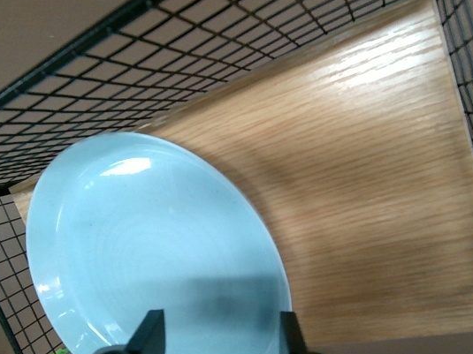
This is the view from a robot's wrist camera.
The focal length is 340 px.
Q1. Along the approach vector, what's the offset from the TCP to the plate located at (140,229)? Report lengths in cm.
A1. Approx. 4.8 centimetres

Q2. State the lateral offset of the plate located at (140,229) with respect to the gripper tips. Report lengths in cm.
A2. 5.3 centimetres to the left

